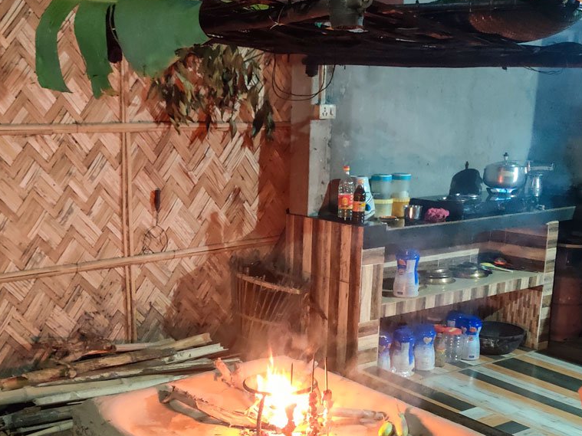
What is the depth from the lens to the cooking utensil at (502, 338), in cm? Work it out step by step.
Opposite edges: (479, 337), (525, 337)
Actual size parallel to the image plane ~ 38.3 cm
Apparent size = 525 - 479 = 46 px
Focal length ~ 760 px
Depth = focal length * actual size / apparent size = 760 * 38.3 / 46 = 632.8 cm
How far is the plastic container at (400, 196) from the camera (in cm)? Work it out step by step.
Opposite edges: (402, 173), (399, 218)
Actual size parallel to the image plane ~ 34.6 cm
Apparent size = sqrt((402 - 399)**2 + (218 - 173)**2) = 45 px
Depth = focal length * actual size / apparent size = 760 * 34.6 / 45 = 584.4 cm
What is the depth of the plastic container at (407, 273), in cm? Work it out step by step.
Opposite edges: (406, 250), (406, 297)
Actual size parallel to the image plane ~ 34.9 cm
Apparent size = 297 - 250 = 47 px
Depth = focal length * actual size / apparent size = 760 * 34.9 / 47 = 564.3 cm
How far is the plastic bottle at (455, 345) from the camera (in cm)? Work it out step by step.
Opposite edges: (455, 327), (455, 362)
Actual size parallel to the image plane ~ 28.3 cm
Apparent size = 362 - 327 = 35 px
Depth = focal length * actual size / apparent size = 760 * 28.3 / 35 = 614.5 cm
